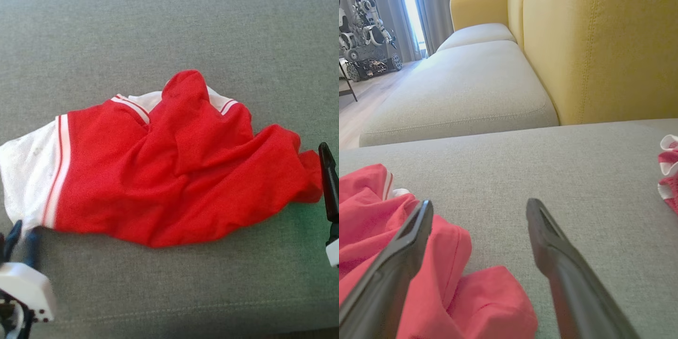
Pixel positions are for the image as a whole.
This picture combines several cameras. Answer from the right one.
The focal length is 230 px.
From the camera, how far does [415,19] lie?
125.31 inches

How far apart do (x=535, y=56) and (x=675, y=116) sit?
1.855ft

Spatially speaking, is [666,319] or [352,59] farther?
[352,59]

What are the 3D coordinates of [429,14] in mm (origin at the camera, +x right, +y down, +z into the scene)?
(-1070, -2112, 3157)

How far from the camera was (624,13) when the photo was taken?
446 mm

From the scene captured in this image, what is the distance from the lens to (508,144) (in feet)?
1.239

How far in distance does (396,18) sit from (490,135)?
142.81 inches

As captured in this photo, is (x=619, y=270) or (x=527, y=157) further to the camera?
(x=527, y=157)

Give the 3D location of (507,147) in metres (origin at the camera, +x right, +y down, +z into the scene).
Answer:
(-0.002, -0.034, 0.368)

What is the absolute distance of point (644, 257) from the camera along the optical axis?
0.665 ft

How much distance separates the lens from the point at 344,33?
2.847m

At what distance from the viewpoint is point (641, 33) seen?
0.462 meters

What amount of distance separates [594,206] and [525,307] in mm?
138

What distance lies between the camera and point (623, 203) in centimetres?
25.2

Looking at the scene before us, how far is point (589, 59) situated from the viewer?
50.2 cm

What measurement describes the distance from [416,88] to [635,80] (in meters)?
0.621

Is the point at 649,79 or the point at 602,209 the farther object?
the point at 649,79
